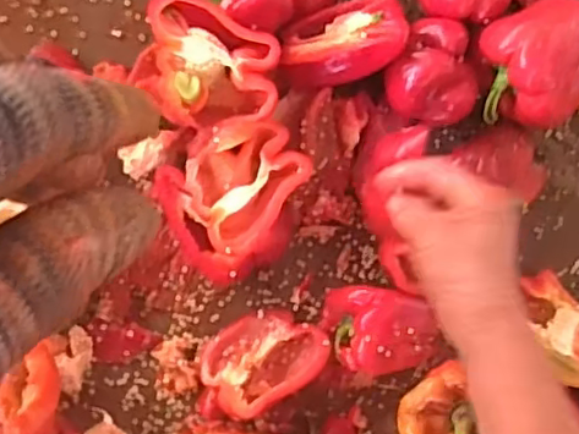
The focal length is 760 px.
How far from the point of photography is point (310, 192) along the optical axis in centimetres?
64.7

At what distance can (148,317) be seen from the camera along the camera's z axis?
0.65 meters

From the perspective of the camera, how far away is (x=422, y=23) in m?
0.65

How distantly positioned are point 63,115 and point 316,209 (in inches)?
19.30

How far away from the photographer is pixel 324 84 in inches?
24.83

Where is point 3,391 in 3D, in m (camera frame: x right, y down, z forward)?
(-0.226, 0.139, 0.604)

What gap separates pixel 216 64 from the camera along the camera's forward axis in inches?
23.05

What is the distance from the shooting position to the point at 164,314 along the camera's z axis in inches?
25.48

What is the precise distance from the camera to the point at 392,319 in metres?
0.61

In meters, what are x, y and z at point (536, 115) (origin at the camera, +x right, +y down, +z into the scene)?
(0.205, -0.084, 0.627)

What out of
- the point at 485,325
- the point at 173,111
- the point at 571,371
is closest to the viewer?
the point at 485,325

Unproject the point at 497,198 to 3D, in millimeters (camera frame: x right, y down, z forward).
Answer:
(129, -11, 467)

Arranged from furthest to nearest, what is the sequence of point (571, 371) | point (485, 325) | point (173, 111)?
point (571, 371) > point (173, 111) > point (485, 325)

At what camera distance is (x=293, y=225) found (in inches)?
25.55

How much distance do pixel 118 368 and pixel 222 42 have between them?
0.28 m

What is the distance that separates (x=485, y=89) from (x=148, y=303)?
1.117 feet

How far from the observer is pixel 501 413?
402 millimetres

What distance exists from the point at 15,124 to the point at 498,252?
1.117 ft

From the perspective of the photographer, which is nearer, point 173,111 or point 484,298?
point 484,298

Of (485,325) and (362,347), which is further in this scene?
(362,347)

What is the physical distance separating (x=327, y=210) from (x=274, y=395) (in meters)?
0.16

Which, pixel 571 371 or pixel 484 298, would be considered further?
pixel 571 371

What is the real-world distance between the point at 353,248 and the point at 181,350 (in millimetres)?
172
